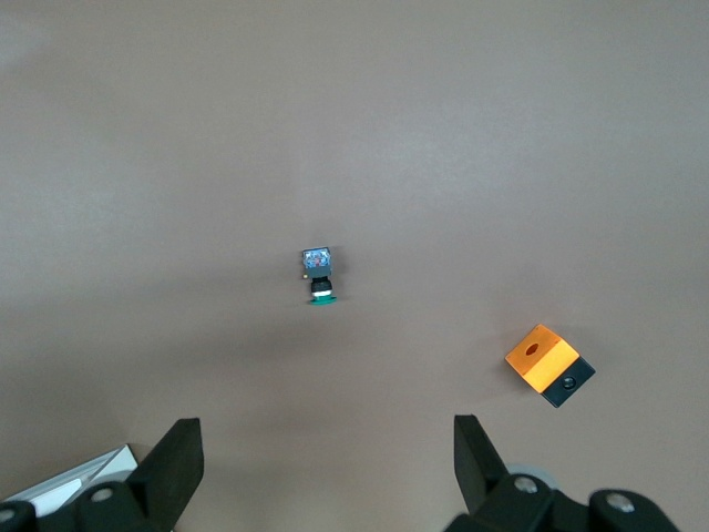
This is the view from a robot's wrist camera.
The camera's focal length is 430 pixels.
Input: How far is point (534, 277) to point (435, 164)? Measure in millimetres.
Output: 212 millimeters.
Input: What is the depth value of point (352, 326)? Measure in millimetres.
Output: 620 millimeters.
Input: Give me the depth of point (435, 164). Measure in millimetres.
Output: 585 millimeters.
